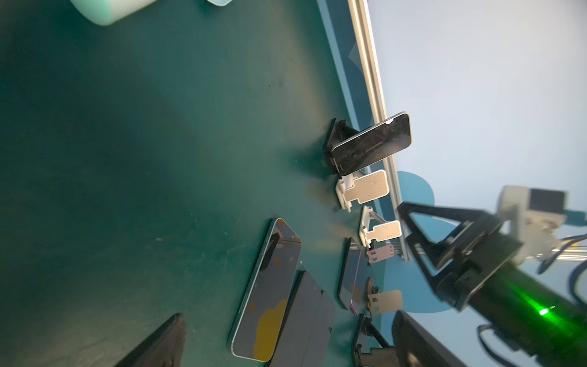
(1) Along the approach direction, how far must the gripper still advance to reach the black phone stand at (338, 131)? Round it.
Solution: about 39 centimeters
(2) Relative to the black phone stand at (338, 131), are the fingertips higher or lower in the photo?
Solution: lower
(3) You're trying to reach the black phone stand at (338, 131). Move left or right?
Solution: right
